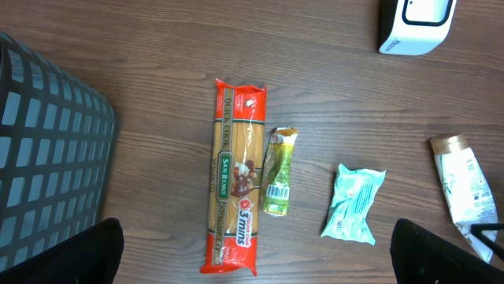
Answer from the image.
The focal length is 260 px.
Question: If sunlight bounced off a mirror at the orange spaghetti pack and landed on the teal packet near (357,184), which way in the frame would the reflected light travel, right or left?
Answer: right

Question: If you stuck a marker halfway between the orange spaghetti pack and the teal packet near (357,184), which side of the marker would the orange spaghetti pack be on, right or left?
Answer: left

